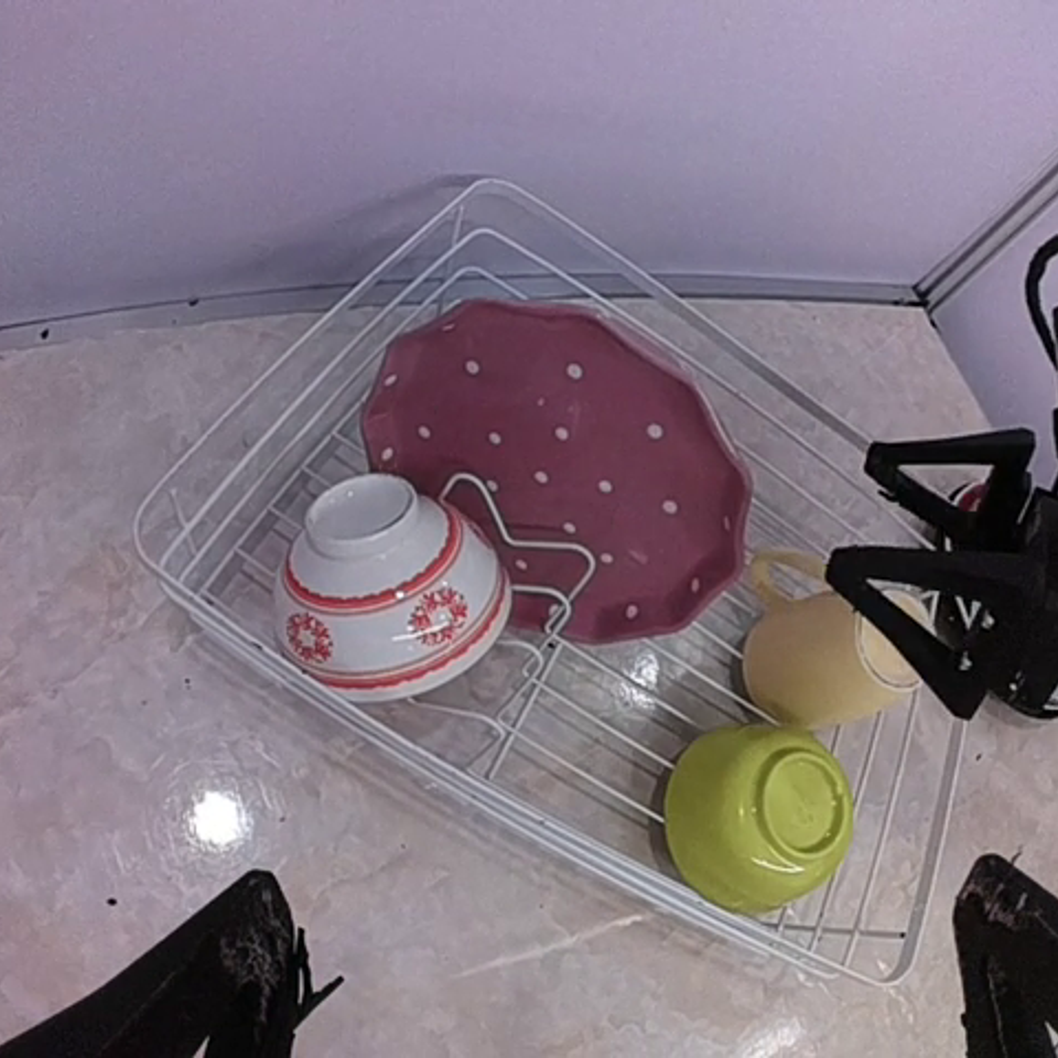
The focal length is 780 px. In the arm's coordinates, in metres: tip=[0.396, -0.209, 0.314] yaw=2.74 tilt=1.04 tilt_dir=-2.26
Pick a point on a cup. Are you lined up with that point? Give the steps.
Cup: at (827, 657)
Where the gripper would land if it went straight down: (356, 919)
Error right in the picture ≈ 0.219 m
Error up in the picture ≈ 0.134 m
Picture right, in the arm's axes = (cos(yaw), sin(yaw)) = (cos(2.74), sin(2.74)) = (-0.920, 0.391)
Picture up, in the arm's axes = (-sin(yaw), cos(yaw)) = (-0.391, -0.920)
Move = error right × picture right + error up × picture up = 0.219 × (-0.920, 0.391) + 0.134 × (-0.391, -0.920) = (-0.254, -0.038) m
Goal = tip + move = (0.396, -0.209) + (-0.254, -0.038) = (0.142, -0.247) m
Length of the move = √((-0.254)² + (-0.038)²) = 0.257 m
Lined up (within 0.02 m)? 0.257 ≥ 0.02, so no
